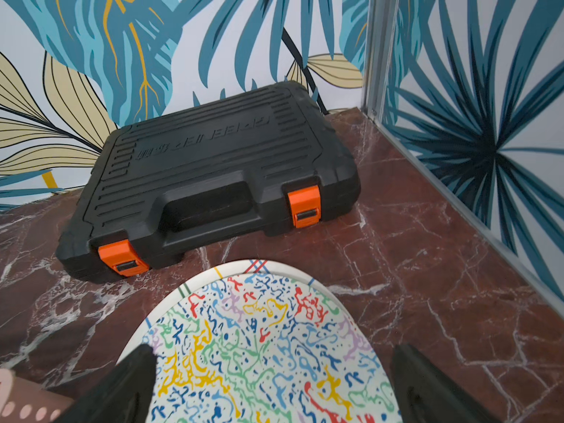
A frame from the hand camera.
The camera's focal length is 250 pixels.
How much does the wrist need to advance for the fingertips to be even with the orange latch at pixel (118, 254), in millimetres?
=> Still 173mm.
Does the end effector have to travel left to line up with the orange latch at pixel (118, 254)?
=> Yep
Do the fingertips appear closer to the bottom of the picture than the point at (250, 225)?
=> Yep.
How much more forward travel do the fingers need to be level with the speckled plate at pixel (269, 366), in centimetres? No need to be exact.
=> The speckled plate at pixel (269, 366): 8cm.
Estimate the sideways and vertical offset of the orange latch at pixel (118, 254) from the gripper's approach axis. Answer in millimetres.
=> Go 180mm left and 78mm down.
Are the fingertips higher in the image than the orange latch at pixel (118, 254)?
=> Nope.
